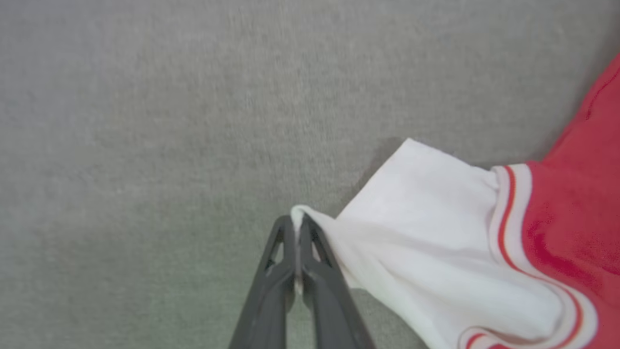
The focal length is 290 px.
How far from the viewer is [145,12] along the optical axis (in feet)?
0.575

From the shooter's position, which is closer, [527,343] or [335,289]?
[335,289]

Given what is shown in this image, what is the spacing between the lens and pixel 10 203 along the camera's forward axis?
5.58 inches

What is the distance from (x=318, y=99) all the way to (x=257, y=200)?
64mm

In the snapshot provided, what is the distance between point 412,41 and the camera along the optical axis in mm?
171

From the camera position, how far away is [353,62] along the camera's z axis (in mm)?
166

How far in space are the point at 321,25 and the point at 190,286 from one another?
0.527ft

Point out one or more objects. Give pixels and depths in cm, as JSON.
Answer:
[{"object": "garment", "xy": [442, 235], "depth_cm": 13.8}]

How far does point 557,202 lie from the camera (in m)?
0.141

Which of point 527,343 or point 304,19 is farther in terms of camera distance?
point 304,19

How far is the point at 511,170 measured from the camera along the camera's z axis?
0.146 metres

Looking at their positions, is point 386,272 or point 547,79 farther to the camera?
point 547,79

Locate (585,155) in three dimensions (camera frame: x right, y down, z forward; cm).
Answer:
(14.3, -1.0, 15.0)

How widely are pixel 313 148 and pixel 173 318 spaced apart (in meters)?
0.107

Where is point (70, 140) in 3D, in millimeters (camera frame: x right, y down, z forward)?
(-133, -19, 151)

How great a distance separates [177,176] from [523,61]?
205 mm

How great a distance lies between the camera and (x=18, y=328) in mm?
126

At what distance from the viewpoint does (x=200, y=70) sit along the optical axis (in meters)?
0.163
